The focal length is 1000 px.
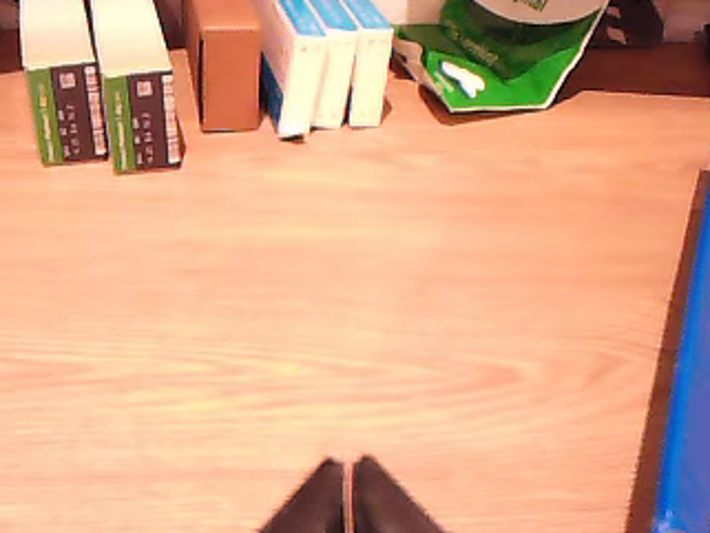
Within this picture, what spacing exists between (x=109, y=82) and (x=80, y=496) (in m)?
0.20

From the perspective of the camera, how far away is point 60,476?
301 mm

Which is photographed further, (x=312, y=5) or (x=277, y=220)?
(x=312, y=5)

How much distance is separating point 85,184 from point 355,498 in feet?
1.19

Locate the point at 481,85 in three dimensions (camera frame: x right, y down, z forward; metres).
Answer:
(0.067, -0.097, 0.535)

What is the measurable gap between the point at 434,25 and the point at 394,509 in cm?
51.7

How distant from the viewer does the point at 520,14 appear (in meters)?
0.56

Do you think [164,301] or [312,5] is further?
[312,5]

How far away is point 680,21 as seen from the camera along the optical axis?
2.050 feet

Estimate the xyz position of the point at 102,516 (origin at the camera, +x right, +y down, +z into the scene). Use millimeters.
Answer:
(-73, 73, 288)

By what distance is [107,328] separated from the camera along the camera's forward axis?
36.3cm

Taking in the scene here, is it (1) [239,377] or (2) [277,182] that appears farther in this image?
(2) [277,182]

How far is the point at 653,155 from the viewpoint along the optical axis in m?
0.49

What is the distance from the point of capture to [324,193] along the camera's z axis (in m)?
0.45

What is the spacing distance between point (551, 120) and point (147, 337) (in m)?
0.26

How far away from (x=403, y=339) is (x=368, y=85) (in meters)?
0.18

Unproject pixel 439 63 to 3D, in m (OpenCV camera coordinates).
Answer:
(0.046, -0.111, 0.547)

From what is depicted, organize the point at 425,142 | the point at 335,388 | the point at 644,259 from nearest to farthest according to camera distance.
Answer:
the point at 335,388
the point at 644,259
the point at 425,142

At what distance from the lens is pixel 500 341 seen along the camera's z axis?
1.193ft

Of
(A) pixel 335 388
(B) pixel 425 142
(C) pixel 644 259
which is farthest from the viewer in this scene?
(B) pixel 425 142

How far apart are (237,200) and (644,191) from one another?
184 mm

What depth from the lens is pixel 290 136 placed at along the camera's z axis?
0.50 metres

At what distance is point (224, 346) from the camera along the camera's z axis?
357mm
